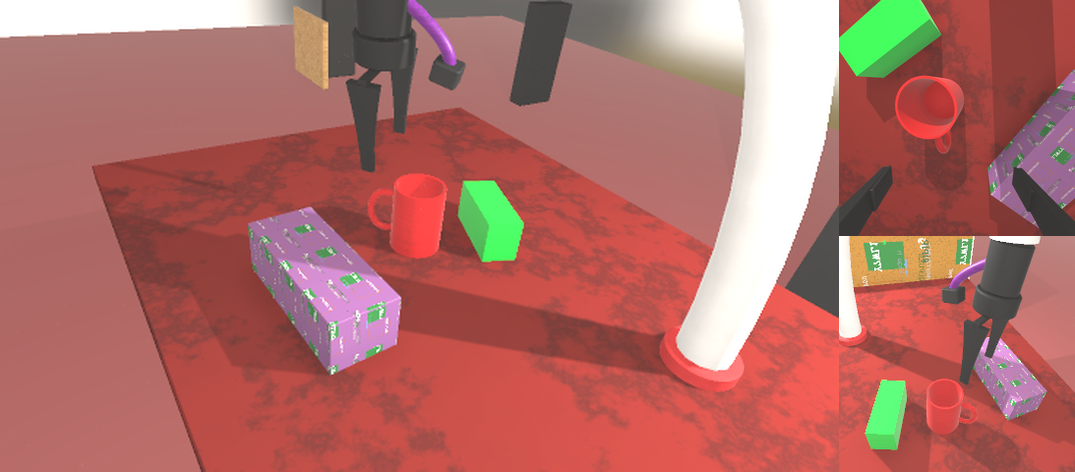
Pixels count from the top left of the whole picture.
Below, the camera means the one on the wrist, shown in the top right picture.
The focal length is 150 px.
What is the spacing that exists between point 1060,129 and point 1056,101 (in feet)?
0.182

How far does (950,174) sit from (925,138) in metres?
0.149

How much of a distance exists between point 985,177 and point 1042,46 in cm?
24.6

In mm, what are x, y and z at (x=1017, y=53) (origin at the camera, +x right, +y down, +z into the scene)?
(95, -101, 240)

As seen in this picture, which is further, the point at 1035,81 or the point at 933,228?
the point at 933,228

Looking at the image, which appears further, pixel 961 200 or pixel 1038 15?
pixel 961 200

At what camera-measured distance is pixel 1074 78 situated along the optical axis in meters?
0.215

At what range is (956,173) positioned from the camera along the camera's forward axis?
301mm

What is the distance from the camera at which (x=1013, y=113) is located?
26.2cm

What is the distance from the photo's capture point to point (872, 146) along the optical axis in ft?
1.026

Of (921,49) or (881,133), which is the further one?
(881,133)

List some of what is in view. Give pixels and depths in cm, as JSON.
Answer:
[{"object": "block", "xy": [887, 37], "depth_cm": 19.7}, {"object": "mug", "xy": [929, 108], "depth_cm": 27.4}, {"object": "box", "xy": [1041, 153], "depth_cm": 19.6}]

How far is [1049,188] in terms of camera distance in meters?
0.205

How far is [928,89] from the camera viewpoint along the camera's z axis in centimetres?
26.7

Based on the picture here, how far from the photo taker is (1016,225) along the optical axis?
1.018ft

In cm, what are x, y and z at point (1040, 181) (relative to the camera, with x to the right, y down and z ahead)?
(11.2, 8.5, 20.5)

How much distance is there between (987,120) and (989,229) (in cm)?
23.6

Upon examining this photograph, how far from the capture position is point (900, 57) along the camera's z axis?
0.793 feet
